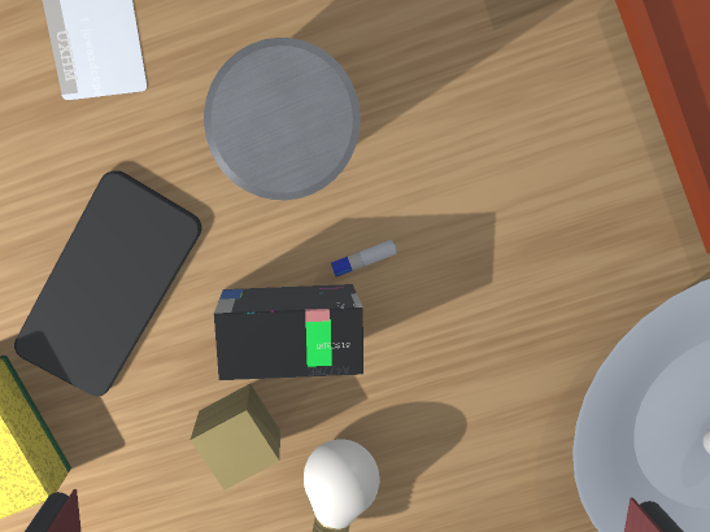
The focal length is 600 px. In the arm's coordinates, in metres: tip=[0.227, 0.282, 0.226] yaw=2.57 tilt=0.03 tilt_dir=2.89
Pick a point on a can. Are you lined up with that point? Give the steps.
Can: pixel (282, 118)
Spot straight below the gripper: (304, 249)
Gap right in the image ~ -0.014 m
Gap up in the image ~ 0.083 m
Image right, in the arm's axes = (cos(yaw), sin(yaw)) = (cos(2.57), sin(2.57)) = (-0.841, 0.541)
Image up, in the arm's axes = (-sin(yaw), cos(yaw)) = (-0.541, -0.841)
Move = gap right * image right + gap up * image up = -0.014 * (-0.841, 0.541) + 0.083 * (-0.541, -0.841) = (-0.033, -0.077) m
Target = tip + move = (0.227, 0.282) + (-0.033, -0.077) = (0.194, 0.205) m
Distance to move = sqrt((-0.033)**2 + (-0.077)**2) = 0.084 m
Lined up (within 0.02 m)? 0.084 >= 0.02, so no
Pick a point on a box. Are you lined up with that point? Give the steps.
Box: pixel (288, 332)
Spot straight below the gripper: (304, 249)
Gap right in the image ~ -0.011 m
Gap up in the image ~ -0.039 m
Image right, in the arm's axes = (cos(yaw), sin(yaw)) = (cos(2.57), sin(2.57)) = (-0.841, 0.541)
Image up, in the arm's axes = (-sin(yaw), cos(yaw)) = (-0.541, -0.841)
Move = gap right * image right + gap up * image up = -0.011 * (-0.841, 0.541) + (-0.039) * (-0.541, -0.841) = (0.030, 0.027) m
Target = tip + move = (0.227, 0.282) + (0.030, 0.027) = (0.257, 0.309) m
Distance to move = sqrt(0.030**2 + 0.027**2) = 0.040 m
Lined up (within 0.02 m)? 0.040 >= 0.02, so no
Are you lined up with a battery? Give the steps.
Battery: pixel (364, 258)
Spot straight below the gripper: (304, 249)
Gap right in the image ~ 0.039 m
Gap up in the image ~ -0.003 m
Image right, in the arm's axes = (cos(yaw), sin(yaw)) = (cos(2.57), sin(2.57)) = (-0.841, 0.541)
Image up, in the arm's axes = (-sin(yaw), cos(yaw)) = (-0.541, -0.841)
Move = gap right * image right + gap up * image up = 0.039 * (-0.841, 0.541) + (-0.003) * (-0.541, -0.841) = (-0.031, 0.024) m
Target = tip + move = (0.227, 0.282) + (-0.031, 0.024) = (0.196, 0.306) m
Distance to move = sqrt((-0.031)**2 + 0.024**2) = 0.039 m
Lined up (within 0.02 m)? 0.039 >= 0.02, so no
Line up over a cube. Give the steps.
Cube: pixel (236, 436)
Spot straight below the gripper: (304, 249)
Gap right in the image ~ -0.045 m
Gap up in the image ~ -0.117 m
Image right, in the arm's axes = (cos(yaw), sin(yaw)) = (cos(2.57), sin(2.57)) = (-0.841, 0.541)
Image up, in the arm's axes = (-sin(yaw), cos(yaw)) = (-0.541, -0.841)
Move = gap right * image right + gap up * image up = -0.045 * (-0.841, 0.541) + (-0.117) * (-0.541, -0.841) = (0.101, 0.074) m
Target = tip + move = (0.227, 0.282) + (0.101, 0.074) = (0.328, 0.356) m
Distance to move = sqrt(0.101**2 + 0.074**2) = 0.125 m
Already lined up (within 0.02 m)? 0.125 >= 0.02, so no
